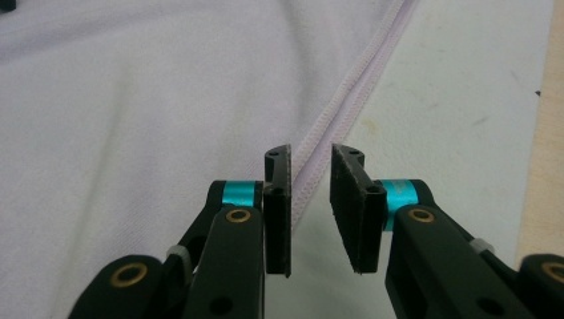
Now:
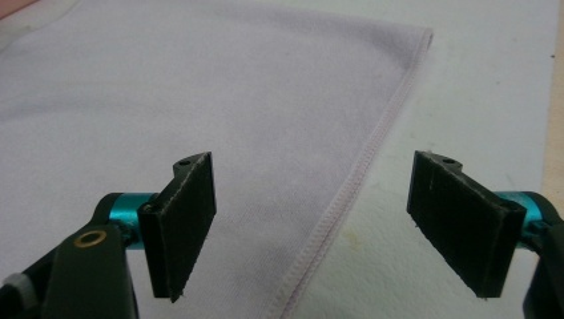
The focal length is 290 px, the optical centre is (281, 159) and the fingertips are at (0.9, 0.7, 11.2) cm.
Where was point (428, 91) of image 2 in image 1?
[437, 8]
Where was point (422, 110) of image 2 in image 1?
[431, 24]
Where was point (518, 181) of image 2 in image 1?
[521, 76]
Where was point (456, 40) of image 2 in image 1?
out of view
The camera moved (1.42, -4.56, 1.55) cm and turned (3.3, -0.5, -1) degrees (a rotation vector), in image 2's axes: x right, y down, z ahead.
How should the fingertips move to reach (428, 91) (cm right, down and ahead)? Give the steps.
Match in image 1: (437, 8)
Lens distortion: small
Corrected for the turn = (437, 8) rotated by (-3.3, 0.5, 1) degrees = (438, 31)
Disparity in y = 31 - 91 = -60 px
Pixels from centre = 31 - 159 = -128 px
Depth = (focal length * move down - pixels from centre * move ahead) / disparity = (290 * (-4.56) - (-128) * 1.55) / (-60) = (-1322.4 - (-198.4)) / (-60) = -1124 / (-60) = 18.7 cm
Right of the camera = (x - centre x) * depth / focal length = (428 - 281) * 18.7 / 290 = 9.5 cm
Down from the camera = (y - centre y) * depth / focal length = (91 - 159) * 18.7 / 290 = -4.4 cm
From the fingertips = (right, down, depth) - fingertips = (9.5, -4.4, 18.7) - (0.9, 0.7, 11.2) = (8.6, -5.1, 7.5) cm
Between the fingers? no
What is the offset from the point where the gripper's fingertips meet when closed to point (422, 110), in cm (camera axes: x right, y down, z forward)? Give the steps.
Match in image 1: (431, 24)
Lens distortion: small
Corrected for the turn = (431, 24) rotated by (-3.3, 0.5, 1) degrees = (433, 46)
Disparity in y = 46 - 110 = -64 px
Pixels from centre = 46 - 159 = -113 px
Depth = (focal length * move down - pixels from centre * move ahead) / disparity = (290 * (-4.56) - (-113) * 1.55) / (-64) = (-1322.4 - (-175.15)) / (-64) = -1147.25 / (-64) = 17.9 cm
Right of the camera = (x - centre x) * depth / focal length = (422 - 281) * 17.9 / 290 = 8.7 cm
Down from the camera = (y - centre y) * depth / focal length = (110 - 159) * 17.9 / 290 = -3.0 cm
From the fingertips = (right, down, depth) - fingertips = (8.7, -3.0, 17.9) - (0.9, 0.7, 11.2) = (7.8, -3.7, 6.7) cm
Between the fingers? no
